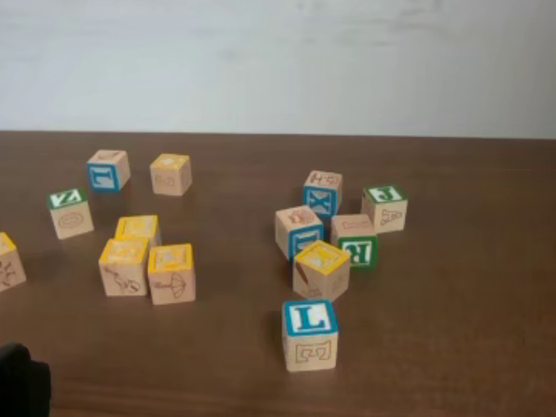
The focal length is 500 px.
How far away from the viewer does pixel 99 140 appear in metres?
0.613

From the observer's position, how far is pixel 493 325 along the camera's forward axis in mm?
345

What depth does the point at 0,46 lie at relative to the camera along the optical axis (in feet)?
1.927

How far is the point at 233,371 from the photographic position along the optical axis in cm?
31.2

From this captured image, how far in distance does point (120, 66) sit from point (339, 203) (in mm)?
321

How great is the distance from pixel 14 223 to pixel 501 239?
435 mm

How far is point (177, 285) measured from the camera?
35.8cm

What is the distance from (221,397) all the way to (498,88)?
0.486 metres

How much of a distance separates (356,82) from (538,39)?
0.208m

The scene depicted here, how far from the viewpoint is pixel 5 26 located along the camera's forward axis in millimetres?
574

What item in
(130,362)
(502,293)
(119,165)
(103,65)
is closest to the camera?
(130,362)

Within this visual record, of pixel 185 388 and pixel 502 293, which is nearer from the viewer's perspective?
pixel 185 388

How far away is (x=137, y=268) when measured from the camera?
359 millimetres

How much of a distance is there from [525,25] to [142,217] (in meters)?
0.463

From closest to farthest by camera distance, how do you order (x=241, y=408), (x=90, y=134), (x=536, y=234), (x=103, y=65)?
1. (x=241, y=408)
2. (x=536, y=234)
3. (x=103, y=65)
4. (x=90, y=134)

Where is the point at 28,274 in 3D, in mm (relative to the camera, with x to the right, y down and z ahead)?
(-196, 52, 393)

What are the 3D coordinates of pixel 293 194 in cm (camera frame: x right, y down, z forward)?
(1.5, -1.4, 50.0)

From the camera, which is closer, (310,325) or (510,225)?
(310,325)

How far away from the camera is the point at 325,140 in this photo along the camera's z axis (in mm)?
612

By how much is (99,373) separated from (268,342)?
10.7 centimetres

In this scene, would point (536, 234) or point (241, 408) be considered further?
point (536, 234)

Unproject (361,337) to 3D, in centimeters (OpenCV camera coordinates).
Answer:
(5.5, 8.6, 33.5)

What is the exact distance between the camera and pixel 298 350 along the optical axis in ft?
0.990
